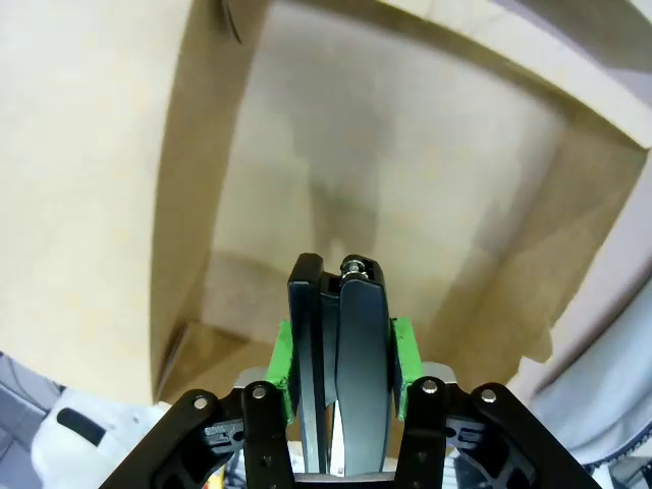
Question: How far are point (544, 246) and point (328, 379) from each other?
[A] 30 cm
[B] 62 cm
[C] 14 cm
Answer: [C] 14 cm

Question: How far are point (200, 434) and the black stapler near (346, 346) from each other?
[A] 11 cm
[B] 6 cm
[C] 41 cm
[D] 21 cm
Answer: [B] 6 cm

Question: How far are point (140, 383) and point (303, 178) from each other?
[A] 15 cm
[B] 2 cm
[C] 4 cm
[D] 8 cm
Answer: [A] 15 cm

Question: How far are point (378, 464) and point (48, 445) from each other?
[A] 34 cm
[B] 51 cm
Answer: [A] 34 cm

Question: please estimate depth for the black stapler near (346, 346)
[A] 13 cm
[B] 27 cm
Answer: [A] 13 cm

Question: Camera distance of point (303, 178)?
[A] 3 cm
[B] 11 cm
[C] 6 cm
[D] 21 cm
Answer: [D] 21 cm

